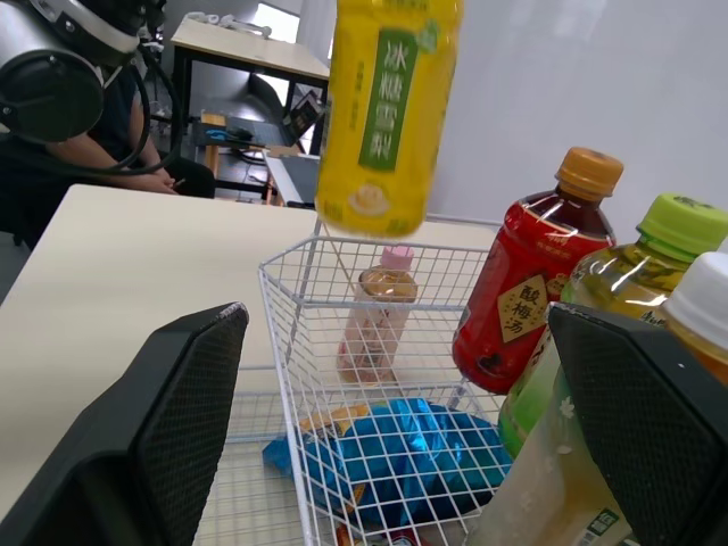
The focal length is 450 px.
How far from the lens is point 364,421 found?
27.9cm

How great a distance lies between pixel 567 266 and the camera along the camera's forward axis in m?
0.229

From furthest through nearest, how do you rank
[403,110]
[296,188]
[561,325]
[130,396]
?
[296,188] → [403,110] → [561,325] → [130,396]

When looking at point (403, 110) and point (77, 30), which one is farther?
point (77, 30)

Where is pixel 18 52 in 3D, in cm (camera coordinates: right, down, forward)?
(-19.9, -12.8, 25.3)

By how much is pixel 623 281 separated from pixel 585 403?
4.47 inches

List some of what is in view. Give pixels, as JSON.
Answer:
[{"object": "seated person", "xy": [115, 118]}]

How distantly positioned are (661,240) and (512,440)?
125 millimetres

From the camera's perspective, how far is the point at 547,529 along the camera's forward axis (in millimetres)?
129

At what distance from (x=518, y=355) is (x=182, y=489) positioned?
0.739 feet

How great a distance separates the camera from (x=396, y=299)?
1.306ft

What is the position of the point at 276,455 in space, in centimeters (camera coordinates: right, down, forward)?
(-6.5, 13.5, 33.1)

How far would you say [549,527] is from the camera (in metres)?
0.128

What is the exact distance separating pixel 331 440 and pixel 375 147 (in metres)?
0.201

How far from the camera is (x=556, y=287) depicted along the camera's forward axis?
23.4 cm

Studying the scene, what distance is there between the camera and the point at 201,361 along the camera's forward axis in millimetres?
74

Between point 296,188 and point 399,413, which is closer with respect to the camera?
point 399,413

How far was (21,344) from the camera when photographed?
0.399m
